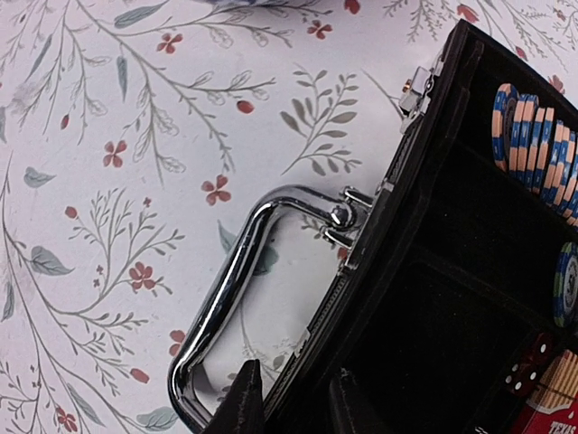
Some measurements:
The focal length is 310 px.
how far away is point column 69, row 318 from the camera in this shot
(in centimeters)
Approx. 11.7 cm.
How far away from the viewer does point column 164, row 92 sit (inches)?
Approx. 5.0 in.
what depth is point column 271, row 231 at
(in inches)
Approx. 4.8 in.
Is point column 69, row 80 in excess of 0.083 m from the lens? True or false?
True.
